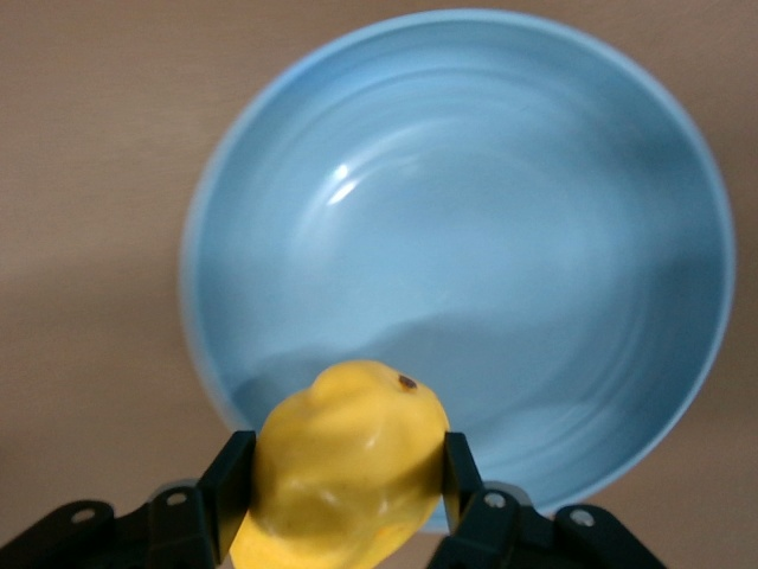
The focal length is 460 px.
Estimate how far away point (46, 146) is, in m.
0.189
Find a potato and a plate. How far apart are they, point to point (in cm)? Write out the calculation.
Potato: at (344, 468), depth ≈ 12.9 cm
Plate: at (498, 237), depth ≈ 18.2 cm
Offset across the image ≈ 9.1 cm
Depth offset = 18.2 − 12.9 = 5.3 cm
Straight-line distance = √(offset across the image² + depth offset²) = √(9.1² + 5.3²) = 10.5 cm
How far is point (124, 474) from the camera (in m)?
0.234
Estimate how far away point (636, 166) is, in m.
0.164
